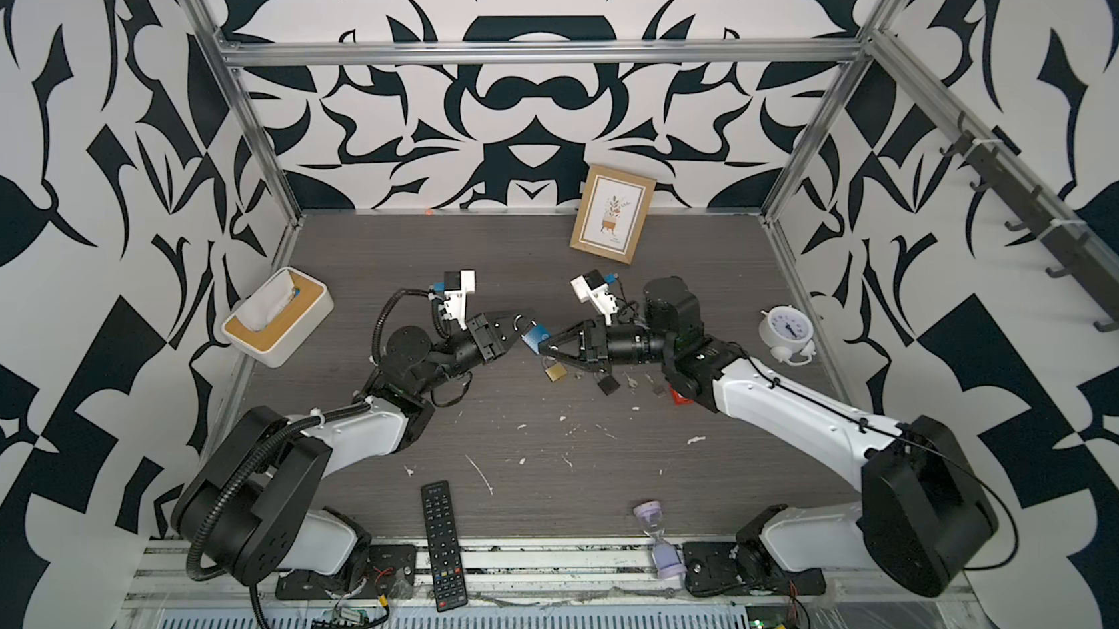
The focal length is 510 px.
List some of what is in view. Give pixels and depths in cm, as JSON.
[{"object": "purple hourglass", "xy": [666, 552], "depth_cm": 75.6}, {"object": "white alarm clock", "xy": [788, 332], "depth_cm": 100.1}, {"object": "black remote control", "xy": [446, 566], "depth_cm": 74.8}, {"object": "white cable duct", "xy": [208, 624], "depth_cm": 71.3}, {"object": "wooden picture frame", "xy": [613, 210], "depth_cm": 111.7}]
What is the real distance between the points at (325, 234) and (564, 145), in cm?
61.4
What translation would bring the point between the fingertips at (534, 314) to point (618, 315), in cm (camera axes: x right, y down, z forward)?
12.3, 0.1, -1.4
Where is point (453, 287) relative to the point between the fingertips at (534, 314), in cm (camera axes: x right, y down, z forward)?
-12.0, -4.1, -1.4
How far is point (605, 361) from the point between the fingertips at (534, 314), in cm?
13.3
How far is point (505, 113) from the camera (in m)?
1.079
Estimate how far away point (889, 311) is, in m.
0.905
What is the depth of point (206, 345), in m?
0.943
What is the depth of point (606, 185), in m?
1.105
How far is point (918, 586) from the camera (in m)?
0.440
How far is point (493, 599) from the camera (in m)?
0.737
